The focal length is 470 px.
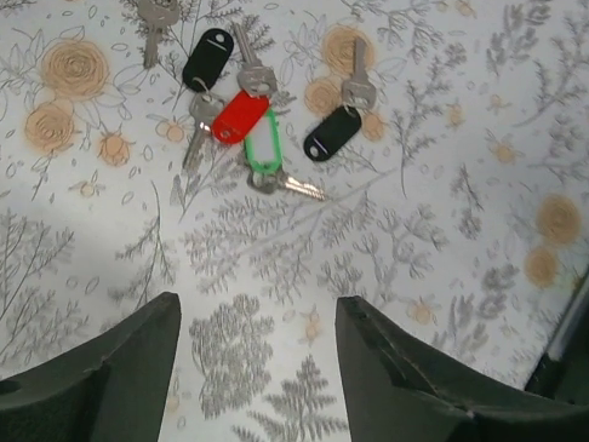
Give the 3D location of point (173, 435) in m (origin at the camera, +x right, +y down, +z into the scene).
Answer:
(-0.070, 0.125, 0.265)

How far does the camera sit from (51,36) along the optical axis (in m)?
0.286

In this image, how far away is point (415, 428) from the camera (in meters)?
0.075

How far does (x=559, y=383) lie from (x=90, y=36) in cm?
39.2

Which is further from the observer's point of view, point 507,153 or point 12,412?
point 507,153

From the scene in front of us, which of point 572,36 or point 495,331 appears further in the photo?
point 572,36

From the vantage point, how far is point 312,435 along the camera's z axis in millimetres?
287

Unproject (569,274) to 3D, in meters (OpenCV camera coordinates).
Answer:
(0.206, 0.040, 0.361)

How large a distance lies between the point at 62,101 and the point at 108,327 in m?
0.140

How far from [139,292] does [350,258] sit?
0.447ft

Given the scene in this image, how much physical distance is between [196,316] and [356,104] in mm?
180

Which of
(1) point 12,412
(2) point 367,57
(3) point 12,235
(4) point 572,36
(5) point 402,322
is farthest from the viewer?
(4) point 572,36

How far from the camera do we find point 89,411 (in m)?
0.072

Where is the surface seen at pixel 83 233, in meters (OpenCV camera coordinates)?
(-0.125, 0.007, 0.271)

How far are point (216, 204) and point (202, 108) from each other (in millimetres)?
62

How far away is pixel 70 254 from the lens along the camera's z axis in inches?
10.51

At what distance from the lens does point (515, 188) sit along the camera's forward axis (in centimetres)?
36.1

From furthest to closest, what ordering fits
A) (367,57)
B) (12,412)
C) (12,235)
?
(367,57)
(12,235)
(12,412)

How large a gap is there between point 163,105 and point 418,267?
20.0cm

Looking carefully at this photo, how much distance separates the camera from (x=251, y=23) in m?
0.324

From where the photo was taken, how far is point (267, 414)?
28.2cm

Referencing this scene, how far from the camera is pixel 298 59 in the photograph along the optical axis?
1.081 ft
